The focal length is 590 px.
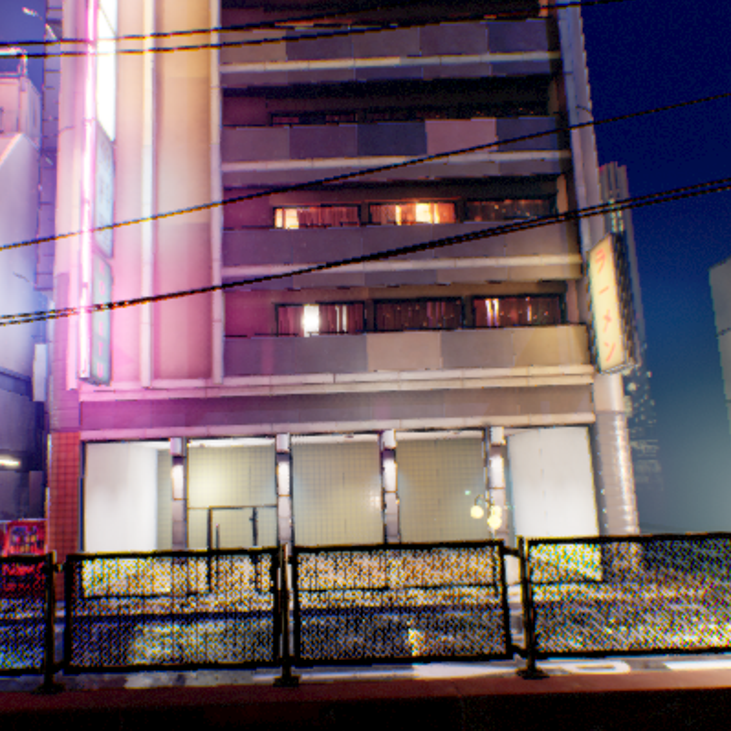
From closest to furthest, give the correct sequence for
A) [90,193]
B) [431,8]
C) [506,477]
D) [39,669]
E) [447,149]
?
[39,669], [90,193], [447,149], [431,8], [506,477]

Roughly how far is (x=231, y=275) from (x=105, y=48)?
286 inches

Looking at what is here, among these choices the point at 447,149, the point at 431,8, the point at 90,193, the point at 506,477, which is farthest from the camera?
the point at 506,477

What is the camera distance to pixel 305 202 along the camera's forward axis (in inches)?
725

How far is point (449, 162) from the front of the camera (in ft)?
57.4

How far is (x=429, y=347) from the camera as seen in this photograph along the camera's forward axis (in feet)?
53.7

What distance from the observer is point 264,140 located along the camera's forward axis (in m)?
17.2

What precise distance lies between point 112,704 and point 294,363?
11.5 metres

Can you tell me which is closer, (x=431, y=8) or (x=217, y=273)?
(x=217, y=273)

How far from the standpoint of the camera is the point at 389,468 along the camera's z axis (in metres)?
15.9

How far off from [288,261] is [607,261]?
27.3 ft

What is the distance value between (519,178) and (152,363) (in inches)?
488

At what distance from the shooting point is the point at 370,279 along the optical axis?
16646 mm

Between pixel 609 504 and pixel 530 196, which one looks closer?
pixel 609 504

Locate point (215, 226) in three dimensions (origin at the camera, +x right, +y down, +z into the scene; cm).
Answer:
(-429, -391, 1647)

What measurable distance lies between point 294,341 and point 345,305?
262 cm

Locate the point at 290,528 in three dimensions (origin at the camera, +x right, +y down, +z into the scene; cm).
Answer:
(-204, 438, 1539)

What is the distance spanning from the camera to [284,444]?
15424 millimetres

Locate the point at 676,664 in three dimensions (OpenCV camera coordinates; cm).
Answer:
(501, 485, 973)

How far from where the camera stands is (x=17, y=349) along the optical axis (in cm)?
2102

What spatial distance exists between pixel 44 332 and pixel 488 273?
1788 centimetres

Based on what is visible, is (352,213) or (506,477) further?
(506,477)

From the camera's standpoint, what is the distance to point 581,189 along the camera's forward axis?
57.2 ft
